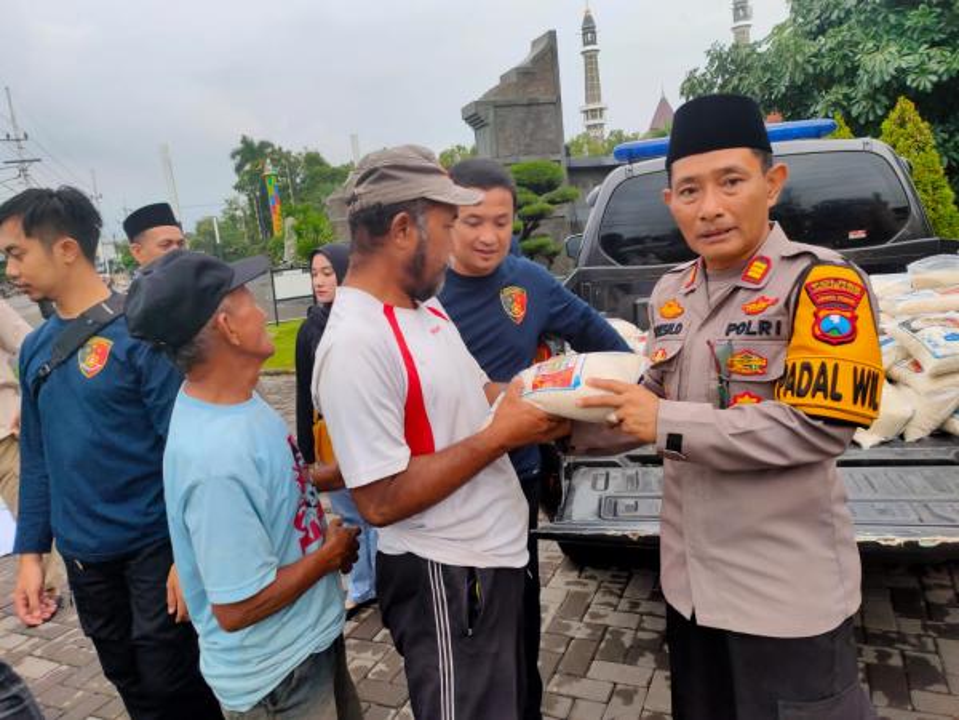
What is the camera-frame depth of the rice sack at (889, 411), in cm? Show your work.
Edge pixels: (902, 386), (865, 449)
True size across the view ~ 27.0 cm
Apparent size = sqrt((902 - 865)**2 + (449 - 386)**2) = 73 px
Focal length ~ 660 px
Distance = focal length * true size / apparent size = 660 * 27.0 / 73 = 244.1 cm
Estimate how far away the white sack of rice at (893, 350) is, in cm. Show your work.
Edge pixels: (889, 334), (889, 371)
True size across the view ~ 15.5 cm
Apparent size = 371 - 334 = 37 px
Distance = focal length * true size / apparent size = 660 * 15.5 / 37 = 276.5 cm
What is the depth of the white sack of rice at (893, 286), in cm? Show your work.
Edge pixels: (871, 288), (910, 282)
True size across the view ~ 18.9 cm
Apparent size = sqrt((910 - 871)**2 + (288 - 282)**2) = 39 px
Distance = focal length * true size / apparent size = 660 * 18.9 / 39 = 319.8 cm
